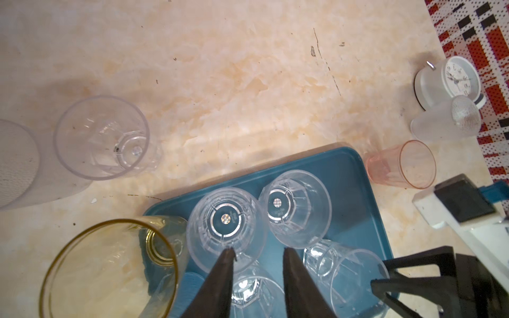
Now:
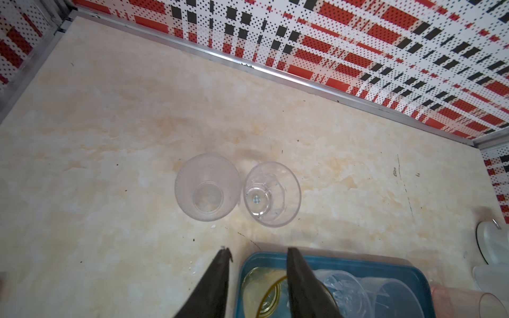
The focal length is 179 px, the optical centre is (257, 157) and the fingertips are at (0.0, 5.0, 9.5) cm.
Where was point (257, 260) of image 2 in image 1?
[161, 211]
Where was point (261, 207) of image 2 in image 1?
[148, 157]
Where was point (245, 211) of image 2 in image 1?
[129, 169]
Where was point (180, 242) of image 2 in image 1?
[57, 233]
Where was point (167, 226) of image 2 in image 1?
[33, 223]
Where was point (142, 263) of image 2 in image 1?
[19, 271]
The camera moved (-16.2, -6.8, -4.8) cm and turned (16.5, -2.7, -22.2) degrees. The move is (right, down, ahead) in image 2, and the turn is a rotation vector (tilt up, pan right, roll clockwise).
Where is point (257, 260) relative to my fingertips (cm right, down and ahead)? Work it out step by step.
Same point in image 1: (161, 211)
Lens distortion: small
Corrected for the turn = (161, 211) rotated by (-16.5, 2.7, 22.2) degrees = (138, 226)
Parallax in x = 138 − 257 = -119 px
Pixels from centre = 138 − 257 = -119 px
Depth = (focal length × move right − pixels from centre × move ahead) / parallax = (179 × (-16.2) − (-119) × (-4.8)) / (-119) = (-2899.8 − 571.2) / (-119) = -3471 / (-119) = 29.2 cm
Right of the camera ≈ 0.1 cm
Down from the camera ≈ 15.7 cm
Offset = (right, down, depth) − fingertips = (0.1, 15.7, 29.2) − (0.0, 5.0, 9.5) = (0.1, 10.7, 19.7) cm
Between the fingers? no
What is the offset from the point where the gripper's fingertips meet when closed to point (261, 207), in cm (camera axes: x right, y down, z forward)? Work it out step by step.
Same point in image 1: (148, 157)
Lens distortion: small
Corrected for the turn = (148, 157) rotated by (-16.5, 2.7, 22.2) degrees = (156, 168)
Parallax in x = 156 − 261 = -105 px
Pixels from centre = 156 − 257 = -101 px
Depth = (focal length × move right − pixels from centre × move ahead) / parallax = (179 × (-16.2) − (-101) × (-4.8)) / (-105) = (-2899.8 − 484.8) / (-105) = -3384.6 / (-105) = 32.2 cm
Right of the camera ≈ 0.8 cm
Down from the camera ≈ 8.5 cm
Offset = (right, down, depth) − fingertips = (0.8, 8.5, 32.2) − (0.0, 5.0, 9.5) = (0.8, 3.5, 22.7) cm
Between the fingers? no
